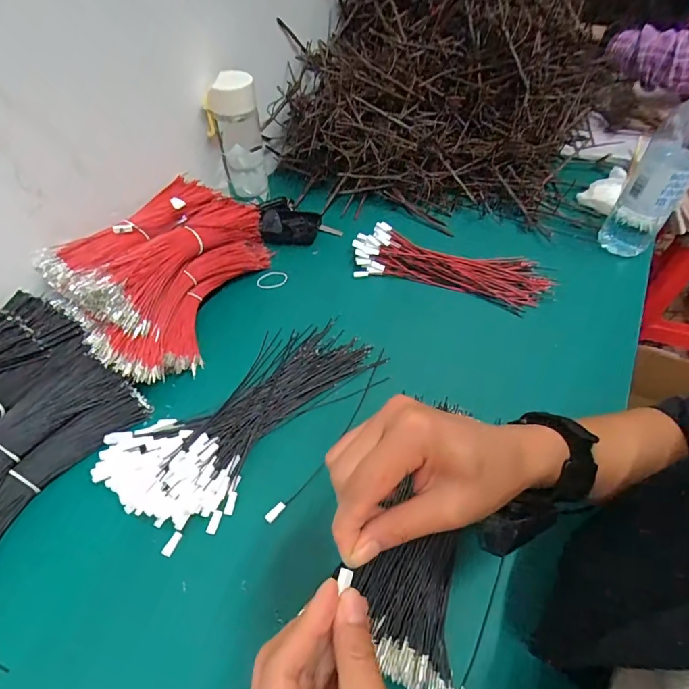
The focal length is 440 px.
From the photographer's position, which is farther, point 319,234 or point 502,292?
point 319,234

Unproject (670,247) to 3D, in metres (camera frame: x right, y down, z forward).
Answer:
(0.857, -0.255, 1.154)

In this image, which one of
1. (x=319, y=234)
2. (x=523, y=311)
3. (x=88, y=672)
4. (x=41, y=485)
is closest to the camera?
(x=88, y=672)

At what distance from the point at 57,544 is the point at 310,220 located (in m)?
0.489

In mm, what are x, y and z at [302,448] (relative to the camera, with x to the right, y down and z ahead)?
(-42, 103, 433)

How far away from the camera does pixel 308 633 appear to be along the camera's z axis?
0.205 metres

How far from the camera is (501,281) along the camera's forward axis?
57.3 centimetres

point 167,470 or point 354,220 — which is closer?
point 167,470

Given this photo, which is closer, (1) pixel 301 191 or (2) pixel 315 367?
(2) pixel 315 367

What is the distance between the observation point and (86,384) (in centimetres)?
43.3

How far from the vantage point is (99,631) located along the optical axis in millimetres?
345

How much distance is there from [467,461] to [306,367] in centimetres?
28.1

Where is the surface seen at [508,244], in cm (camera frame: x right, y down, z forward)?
(24.8, -15.1, 66.3)

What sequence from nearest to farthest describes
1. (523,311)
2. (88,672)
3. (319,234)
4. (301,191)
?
(88,672) → (523,311) → (319,234) → (301,191)

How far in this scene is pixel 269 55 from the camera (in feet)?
2.308

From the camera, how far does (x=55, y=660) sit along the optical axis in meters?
0.333

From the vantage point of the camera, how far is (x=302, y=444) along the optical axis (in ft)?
1.428

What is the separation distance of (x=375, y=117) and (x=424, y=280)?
0.826ft

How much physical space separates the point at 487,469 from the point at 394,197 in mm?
541

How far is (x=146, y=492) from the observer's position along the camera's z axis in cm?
39.2

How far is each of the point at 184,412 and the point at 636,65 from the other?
3.537ft

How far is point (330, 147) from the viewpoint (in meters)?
0.642

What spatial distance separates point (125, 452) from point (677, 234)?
1.324 metres
